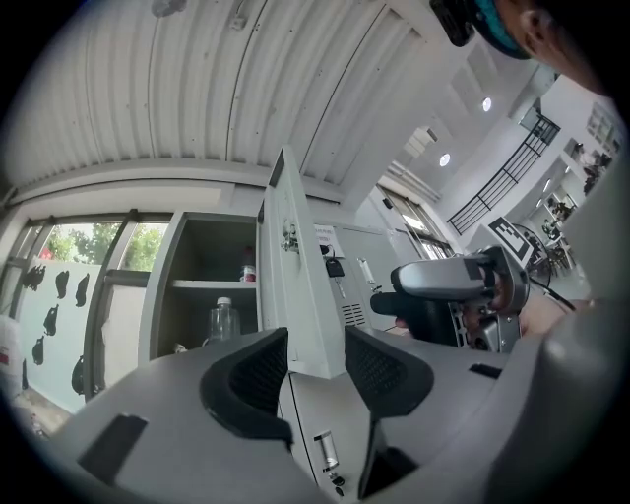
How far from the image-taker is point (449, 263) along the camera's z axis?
3.84 inches

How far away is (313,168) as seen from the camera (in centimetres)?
144.7

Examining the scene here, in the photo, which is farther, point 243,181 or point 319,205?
point 319,205

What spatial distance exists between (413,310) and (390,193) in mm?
4986

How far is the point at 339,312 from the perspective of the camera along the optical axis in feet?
1.305

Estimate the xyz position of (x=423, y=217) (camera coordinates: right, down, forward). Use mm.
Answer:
(3793, -1279, 4443)

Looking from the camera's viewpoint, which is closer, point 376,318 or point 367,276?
point 376,318

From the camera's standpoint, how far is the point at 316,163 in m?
1.404

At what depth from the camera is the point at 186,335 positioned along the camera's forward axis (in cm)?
33.1

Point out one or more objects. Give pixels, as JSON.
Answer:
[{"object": "door", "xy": [294, 285]}]

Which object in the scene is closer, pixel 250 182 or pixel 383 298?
pixel 383 298

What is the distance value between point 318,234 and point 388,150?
48.66 inches

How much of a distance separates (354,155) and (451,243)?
5002 millimetres

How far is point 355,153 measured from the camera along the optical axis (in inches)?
53.21

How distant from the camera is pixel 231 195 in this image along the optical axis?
108.1 cm

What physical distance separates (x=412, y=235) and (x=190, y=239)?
3.414 meters

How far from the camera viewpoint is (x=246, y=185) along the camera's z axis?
49.21 inches

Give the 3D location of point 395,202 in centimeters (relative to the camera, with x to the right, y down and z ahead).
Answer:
(227.5, -145.8, 379.9)
